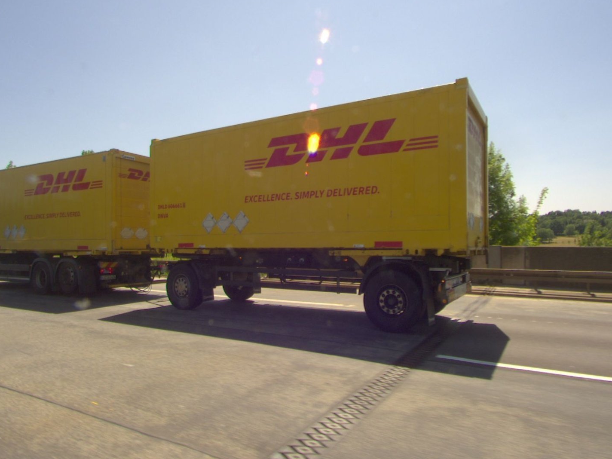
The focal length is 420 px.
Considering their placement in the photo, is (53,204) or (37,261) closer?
(53,204)

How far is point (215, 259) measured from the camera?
10221mm

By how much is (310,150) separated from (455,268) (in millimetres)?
3369

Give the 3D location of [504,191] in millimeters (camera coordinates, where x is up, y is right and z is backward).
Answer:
(1514, 8283, -17906)

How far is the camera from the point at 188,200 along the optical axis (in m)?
9.81

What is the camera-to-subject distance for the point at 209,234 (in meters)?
9.40

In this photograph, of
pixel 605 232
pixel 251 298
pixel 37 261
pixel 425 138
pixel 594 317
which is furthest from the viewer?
pixel 605 232

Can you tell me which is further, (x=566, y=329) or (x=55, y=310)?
(x=55, y=310)

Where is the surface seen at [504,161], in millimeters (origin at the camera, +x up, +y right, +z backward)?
(2944, 9022, -19514)

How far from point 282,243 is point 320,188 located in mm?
1337

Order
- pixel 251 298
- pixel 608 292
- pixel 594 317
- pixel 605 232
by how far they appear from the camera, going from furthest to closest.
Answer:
1. pixel 605 232
2. pixel 608 292
3. pixel 251 298
4. pixel 594 317

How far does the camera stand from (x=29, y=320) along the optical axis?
815cm

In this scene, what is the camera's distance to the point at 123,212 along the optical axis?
11316 millimetres

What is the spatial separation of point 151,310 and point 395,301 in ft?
17.9

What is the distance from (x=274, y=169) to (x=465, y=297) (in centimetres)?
428

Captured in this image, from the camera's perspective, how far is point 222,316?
8798 mm

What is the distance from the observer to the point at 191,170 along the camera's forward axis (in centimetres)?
976

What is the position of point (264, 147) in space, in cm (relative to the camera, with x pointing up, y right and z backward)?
(163, -86, -873)

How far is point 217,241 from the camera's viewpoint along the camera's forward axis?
9.28 metres

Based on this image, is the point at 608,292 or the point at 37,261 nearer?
the point at 608,292

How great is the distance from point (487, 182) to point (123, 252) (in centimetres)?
913

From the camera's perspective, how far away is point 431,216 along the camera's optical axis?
22.9ft

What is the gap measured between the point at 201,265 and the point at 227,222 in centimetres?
130
